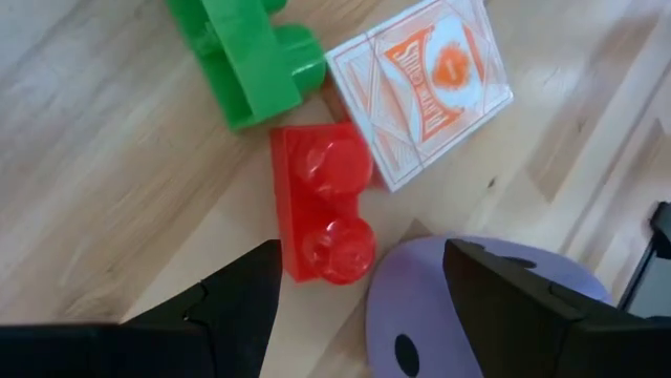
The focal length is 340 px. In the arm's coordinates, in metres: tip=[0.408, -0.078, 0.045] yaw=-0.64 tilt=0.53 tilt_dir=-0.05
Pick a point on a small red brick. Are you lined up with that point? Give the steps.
Small red brick: pixel (321, 204)
Spot straight below the gripper: (348, 243)
Error right in the picture ~ -0.007 m
Error up in the picture ~ 0.013 m
Picture right, in the arm's axes = (cos(yaw), sin(yaw)) = (cos(-0.64), sin(-0.64)) = (0.802, -0.597)
Picture up, in the arm's axes = (-sin(yaw), cos(yaw)) = (0.597, 0.802)
Move = error right * picture right + error up * picture up = -0.007 * (0.802, -0.597) + 0.013 * (0.597, 0.802) = (0.002, 0.015) m
Goal = tip + move = (0.408, -0.078) + (0.002, 0.015) = (0.410, -0.063) m
Length of the move = sqrt(0.002**2 + 0.015**2) = 0.015 m
Lined up (within 0.02 m)? 0.015 < 0.02, so yes
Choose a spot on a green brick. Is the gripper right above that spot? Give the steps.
Green brick: pixel (252, 58)
Spot straight below the gripper: (348, 243)
Error right in the picture ~ -0.033 m
Error up in the picture ~ 0.061 m
Picture right, in the arm's axes = (cos(yaw), sin(yaw)) = (cos(-0.64), sin(-0.64)) = (0.802, -0.597)
Picture up, in the arm's axes = (-sin(yaw), cos(yaw)) = (0.597, 0.802)
Move = error right * picture right + error up * picture up = -0.033 * (0.802, -0.597) + 0.061 * (0.597, 0.802) = (0.010, 0.069) m
Goal = tip + move = (0.408, -0.078) + (0.010, 0.069) = (0.418, -0.009) m
Length of the move = sqrt(0.010**2 + 0.069**2) = 0.070 m
Lined up (within 0.02 m)? 0.070 >= 0.02, so no
